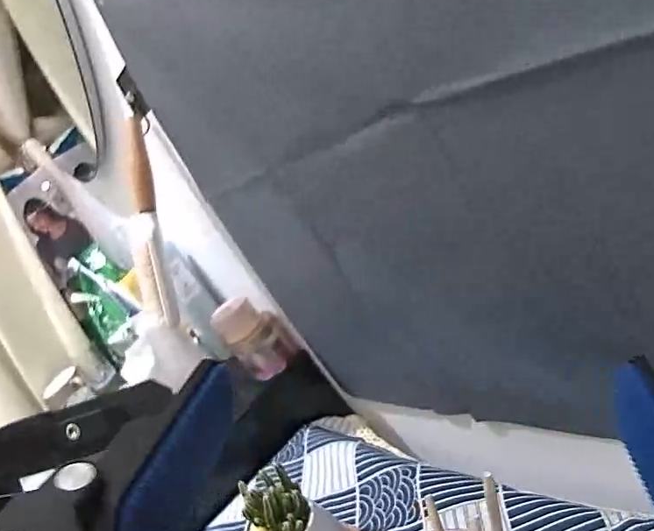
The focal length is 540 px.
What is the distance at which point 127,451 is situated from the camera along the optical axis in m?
0.09

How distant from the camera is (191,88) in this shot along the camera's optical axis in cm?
48.9

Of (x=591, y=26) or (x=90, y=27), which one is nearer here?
(x=591, y=26)

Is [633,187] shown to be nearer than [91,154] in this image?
Yes

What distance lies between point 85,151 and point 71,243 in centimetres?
21.8

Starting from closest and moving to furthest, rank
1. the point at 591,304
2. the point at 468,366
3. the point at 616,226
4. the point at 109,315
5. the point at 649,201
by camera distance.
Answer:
the point at 649,201
the point at 616,226
the point at 591,304
the point at 468,366
the point at 109,315

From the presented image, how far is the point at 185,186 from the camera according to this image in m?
0.65

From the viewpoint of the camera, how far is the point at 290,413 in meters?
0.69

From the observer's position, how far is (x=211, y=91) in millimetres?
463

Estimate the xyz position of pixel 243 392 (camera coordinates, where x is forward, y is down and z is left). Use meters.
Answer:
(0.694, 0.166, 0.113)

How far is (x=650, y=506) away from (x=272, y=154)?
42.3 centimetres

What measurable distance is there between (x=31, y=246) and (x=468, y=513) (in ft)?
3.50

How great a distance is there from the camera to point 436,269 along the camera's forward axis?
394 millimetres

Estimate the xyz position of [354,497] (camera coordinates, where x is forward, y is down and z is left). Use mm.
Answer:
(514, 236, -21)

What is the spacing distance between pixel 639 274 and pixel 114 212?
924 mm

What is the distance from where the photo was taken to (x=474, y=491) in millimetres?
432

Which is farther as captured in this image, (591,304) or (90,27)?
(90,27)

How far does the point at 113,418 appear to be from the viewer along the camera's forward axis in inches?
6.67

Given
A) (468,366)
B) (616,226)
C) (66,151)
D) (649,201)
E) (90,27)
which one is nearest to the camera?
(649,201)

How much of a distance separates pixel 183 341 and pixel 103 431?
0.51 m

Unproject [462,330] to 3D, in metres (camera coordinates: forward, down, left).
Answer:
(0.421, 0.053, -0.107)

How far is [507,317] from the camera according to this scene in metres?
0.37

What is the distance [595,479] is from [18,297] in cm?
112.3
